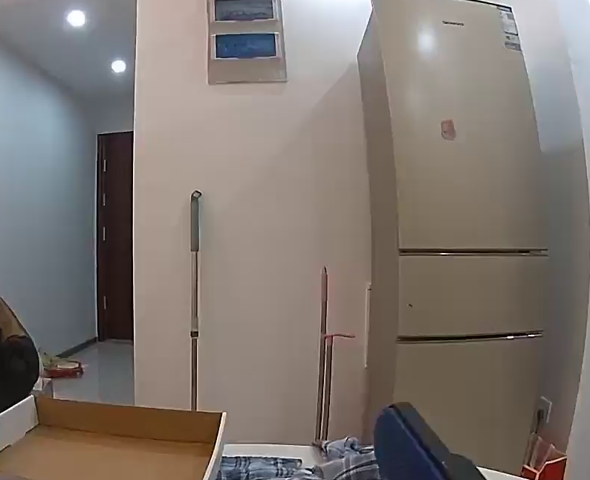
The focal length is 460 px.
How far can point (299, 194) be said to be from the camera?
178.1 cm

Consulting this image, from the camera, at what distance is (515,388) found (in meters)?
1.293

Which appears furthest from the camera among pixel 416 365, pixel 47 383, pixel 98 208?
pixel 98 208

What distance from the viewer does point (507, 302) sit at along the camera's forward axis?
1295 millimetres

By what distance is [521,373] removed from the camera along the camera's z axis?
129.4 cm

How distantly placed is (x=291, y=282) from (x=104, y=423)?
1.318 metres

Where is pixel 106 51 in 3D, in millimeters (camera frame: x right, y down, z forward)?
(-1346, -1461, 3046)

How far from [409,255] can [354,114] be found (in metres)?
0.742

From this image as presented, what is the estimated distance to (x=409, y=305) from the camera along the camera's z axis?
4.250 ft

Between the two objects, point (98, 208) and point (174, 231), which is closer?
point (174, 231)

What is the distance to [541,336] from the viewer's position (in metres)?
1.298

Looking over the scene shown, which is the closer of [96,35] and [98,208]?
[96,35]

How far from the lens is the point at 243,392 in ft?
5.682

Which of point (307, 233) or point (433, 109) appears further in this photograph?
point (307, 233)

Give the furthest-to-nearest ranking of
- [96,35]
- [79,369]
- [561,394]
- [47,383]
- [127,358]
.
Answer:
1. [127,358]
2. [79,369]
3. [96,35]
4. [47,383]
5. [561,394]

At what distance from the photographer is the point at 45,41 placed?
2.700 m

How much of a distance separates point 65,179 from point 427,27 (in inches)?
133.76

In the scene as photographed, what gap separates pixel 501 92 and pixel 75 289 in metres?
3.806

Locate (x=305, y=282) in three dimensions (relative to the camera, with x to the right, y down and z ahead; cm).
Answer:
(4.3, 16.1, 176.0)

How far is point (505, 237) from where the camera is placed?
1.298m

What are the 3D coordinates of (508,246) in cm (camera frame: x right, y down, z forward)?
(66.4, 1.0, 129.8)

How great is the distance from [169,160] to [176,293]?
53.8 centimetres

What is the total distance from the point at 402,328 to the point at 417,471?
125.4 cm
